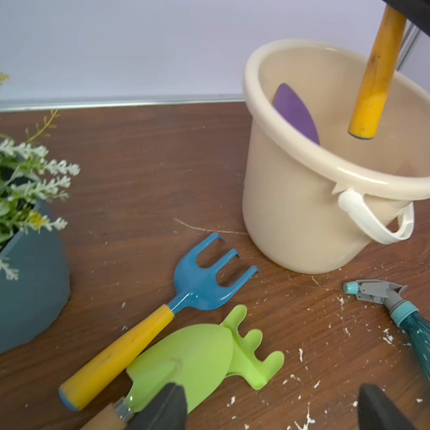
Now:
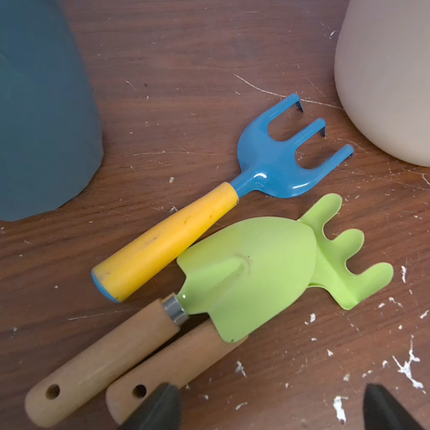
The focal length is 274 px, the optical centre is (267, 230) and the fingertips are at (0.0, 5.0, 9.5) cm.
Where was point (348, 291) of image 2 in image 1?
[259, 374]
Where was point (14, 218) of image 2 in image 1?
out of view
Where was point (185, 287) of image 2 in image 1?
[132, 391]
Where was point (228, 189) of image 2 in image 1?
[165, 309]
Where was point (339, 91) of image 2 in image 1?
[246, 227]
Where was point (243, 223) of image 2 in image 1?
[178, 332]
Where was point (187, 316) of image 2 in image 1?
[133, 414]
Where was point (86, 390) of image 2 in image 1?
out of view
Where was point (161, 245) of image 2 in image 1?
[114, 360]
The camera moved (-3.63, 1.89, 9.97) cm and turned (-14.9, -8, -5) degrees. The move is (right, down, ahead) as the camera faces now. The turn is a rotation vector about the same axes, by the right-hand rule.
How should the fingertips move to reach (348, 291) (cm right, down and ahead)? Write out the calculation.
In image 1: (259, 374)
Lens distortion: small
Corrected for the turn = (259, 374) rotated by (14.9, 8, 5) degrees = (288, 293)
Shift in x = 288 − 348 = -60 px
Pixels from centre = 288 − 267 = 21 px
Depth = (focal length × move right − pixels from centre × move ahead) / shift = (274 × (-3.63) − 21 × 9.97) / (-60) = (-994.62 − 209.37) / (-60) = -1203.99 / (-60) = 20.1 cm
Right of the camera ≈ 5.9 cm
Down from the camera ≈ 4.1 cm
Offset = (right, down, depth) − fingertips = (5.9, 4.1, 20.1) − (0.0, 5.0, 9.5) = (5.9, -0.9, 10.6) cm
If I closed now, would that point be between the fingertips? no
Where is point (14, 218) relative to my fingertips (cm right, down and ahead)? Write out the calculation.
In image 1: out of view, so can't triangulate
Depth ≈ 17.6 cm
Right of the camera = (x − centre x) × depth / focal length = (14 − 267) × 17.6 / 274 = -16.3 cm
Down from the camera = (y − centre y) × depth / focal length = (218 − 230) × 17.6 / 274 = -0.8 cm
Offset = (right, down, depth) − fingertips = (-16.3, -0.8, 17.6) − (0.0, 5.0, 9.5) = (-16.3, -5.8, 8.1) cm
If I closed now, would that point be between the fingertips? no
